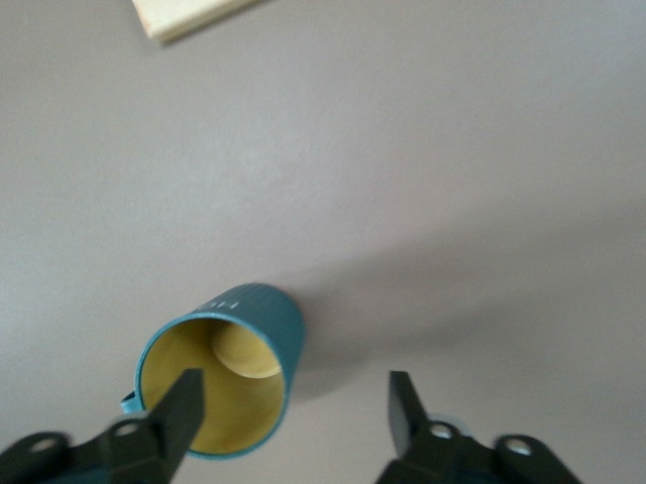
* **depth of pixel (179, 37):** 11 in.
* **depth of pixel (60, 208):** 12 in.
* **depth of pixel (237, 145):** 12 in.
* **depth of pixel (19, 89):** 12 in.
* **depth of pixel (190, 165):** 12 in.
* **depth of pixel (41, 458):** 4 in.
